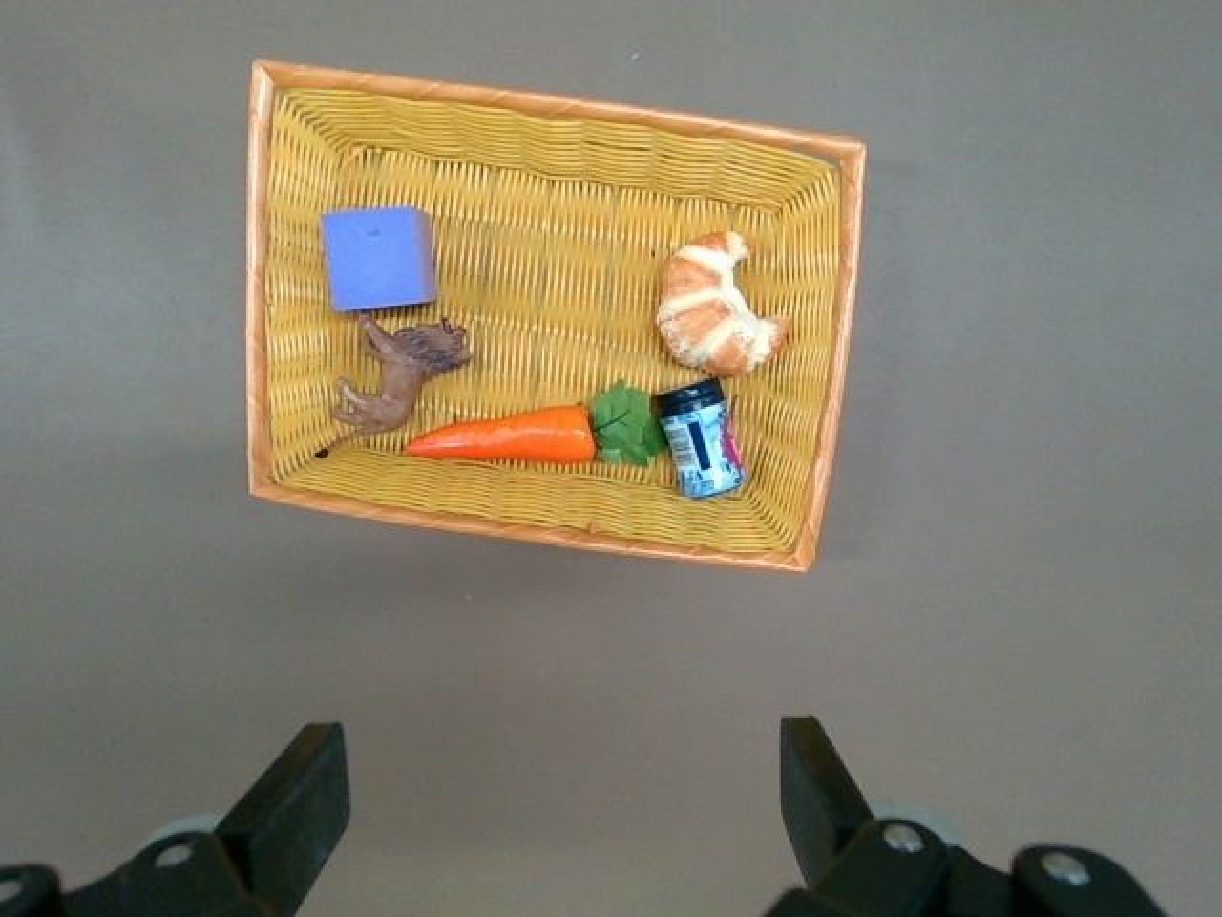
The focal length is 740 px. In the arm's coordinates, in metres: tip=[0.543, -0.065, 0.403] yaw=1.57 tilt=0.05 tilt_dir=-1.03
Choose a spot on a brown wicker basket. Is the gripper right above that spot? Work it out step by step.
Brown wicker basket: pixel (558, 201)
Where the gripper would land: (619, 467)
Gap right in the picture ≈ -0.042 m
Gap up in the picture ≈ 0.191 m
Picture right, in the arm's axes = (cos(yaw), sin(yaw)) = (cos(1.57), sin(1.57)) = (0.001, 1.000)
Picture up, in the arm's axes = (-sin(yaw), cos(yaw)) = (-1.000, 0.001)
Move = gap right · picture right + gap up · picture up = -0.042 · (0.001, 1.000) + 0.191 · (-1.000, 0.001) = (-0.191, -0.042) m
Goal = tip + move = (0.543, -0.065) + (-0.191, -0.042) = (0.352, -0.107) m
Length of the move = √((-0.191)² + (-0.042)²) = 0.196 m
Lined up (within 0.02 m)? 0.196 ≥ 0.02, so no
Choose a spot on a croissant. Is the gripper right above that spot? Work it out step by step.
Croissant: pixel (711, 329)
Where the gripper would land: (619, 467)
Gap right in the picture ≈ 0.064 m
Gap up in the picture ≈ 0.098 m
Picture right, in the arm's axes = (cos(yaw), sin(yaw)) = (cos(1.57), sin(1.57)) = (0.001, 1.000)
Picture up, in the arm's axes = (-sin(yaw), cos(yaw)) = (-1.000, 0.001)
Move = gap right · picture right + gap up · picture up = 0.064 · (0.001, 1.000) + 0.098 · (-1.000, 0.001) = (-0.098, 0.064) m
Goal = tip + move = (0.543, -0.065) + (-0.098, 0.064) = (0.445, -0.001) m
Length of the move = √((-0.098)² + 0.064²) = 0.117 m
Lined up (within 0.02 m)? 0.117 ≥ 0.02, so no
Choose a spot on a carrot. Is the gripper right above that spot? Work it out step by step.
Carrot: pixel (548, 434)
Where the gripper would land: (619, 467)
Gap right in the picture ≈ -0.049 m
Gap up in the picture ≈ 0.027 m
Picture right, in the arm's axes = (cos(yaw), sin(yaw)) = (cos(1.57), sin(1.57)) = (0.001, 1.000)
Picture up, in the arm's axes = (-sin(yaw), cos(yaw)) = (-1.000, 0.001)
Move = gap right · picture right + gap up · picture up = -0.049 · (0.001, 1.000) + 0.027 · (-1.000, 0.001) = (-0.027, -0.049) m
Goal = tip + move = (0.543, -0.065) + (-0.027, -0.049) = (0.516, -0.114) m
Length of the move = √((-0.027)² + (-0.049)²) = 0.056 m
Lined up (within 0.02 m)? 0.056 ≥ 0.02, so no
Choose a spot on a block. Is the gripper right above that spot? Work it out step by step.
Block: pixel (379, 247)
Where the gripper would land: (619, 467)
Gap right in the picture ≈ -0.152 m
Gap up in the picture ≈ 0.153 m
Picture right, in the arm's axes = (cos(yaw), sin(yaw)) = (cos(1.57), sin(1.57)) = (0.001, 1.000)
Picture up, in the arm's axes = (-sin(yaw), cos(yaw)) = (-1.000, 0.001)
Move = gap right · picture right + gap up · picture up = -0.152 · (0.001, 1.000) + 0.153 · (-1.000, 0.001) = (-0.153, -0.152) m
Goal = tip + move = (0.543, -0.065) + (-0.153, -0.152) = (0.390, -0.217) m
Length of the move = √((-0.153)² + (-0.152)²) = 0.216 m
Lined up (within 0.02 m)? 0.216 ≥ 0.02, so no
